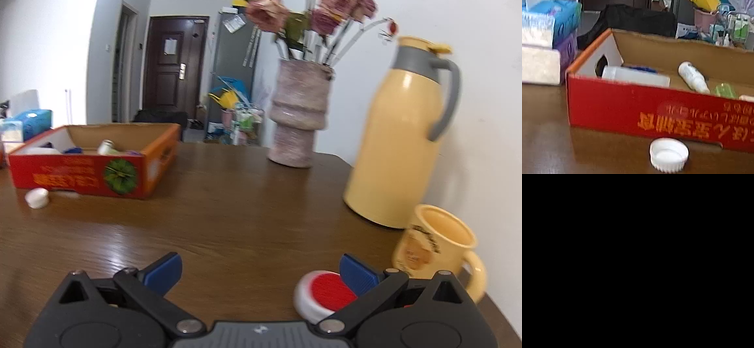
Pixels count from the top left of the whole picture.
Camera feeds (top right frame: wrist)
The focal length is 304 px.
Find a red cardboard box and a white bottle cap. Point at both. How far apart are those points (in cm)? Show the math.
Red cardboard box: pixel (694, 116), depth ≈ 33.9 cm
White bottle cap: pixel (668, 155), depth ≈ 31.7 cm
Difference across the image ≈ 5.2 cm
Depth difference = 33.9 − 31.7 = 2.2 cm
Straight-line distance = √(difference across the image² + depth difference²) = √(5.2² + 2.2²) = 5.6 cm
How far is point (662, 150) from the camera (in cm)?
32.2
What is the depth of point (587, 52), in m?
0.40
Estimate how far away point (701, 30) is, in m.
2.63
